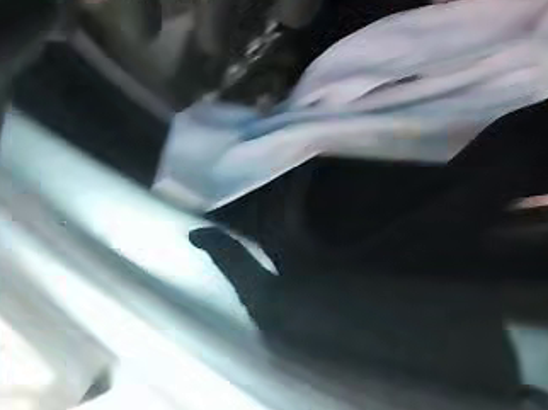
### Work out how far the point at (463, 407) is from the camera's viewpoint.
16.2 centimeters

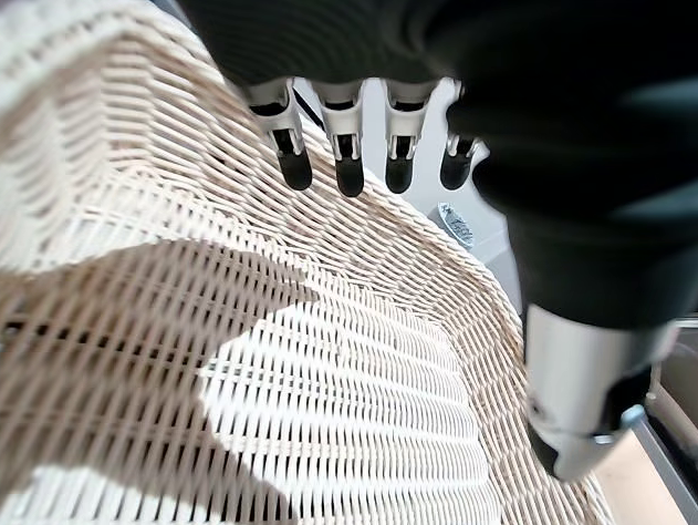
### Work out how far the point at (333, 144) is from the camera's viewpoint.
12.8 centimeters

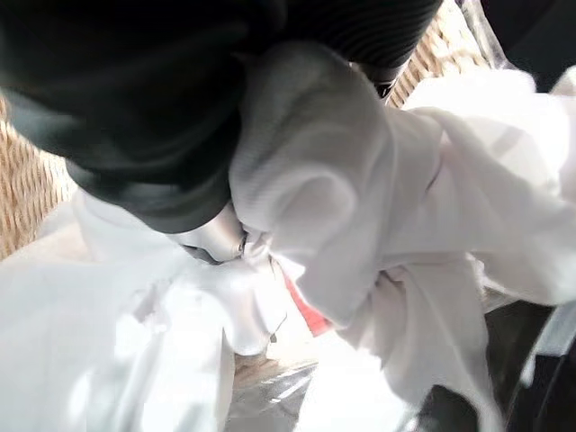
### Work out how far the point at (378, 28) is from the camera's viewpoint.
6.7 centimeters

